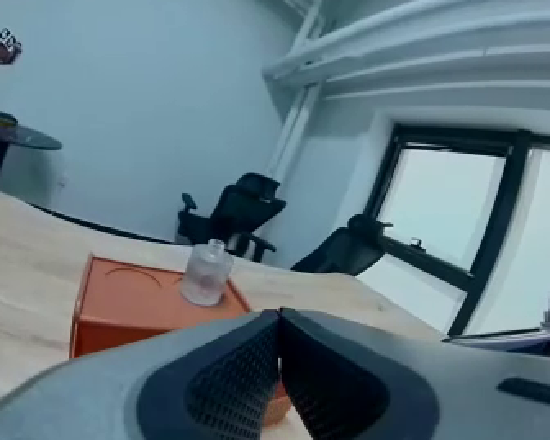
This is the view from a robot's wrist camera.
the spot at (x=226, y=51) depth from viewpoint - 192 centimetres
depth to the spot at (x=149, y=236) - 212 centimetres
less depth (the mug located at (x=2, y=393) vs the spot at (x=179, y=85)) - no mug visible
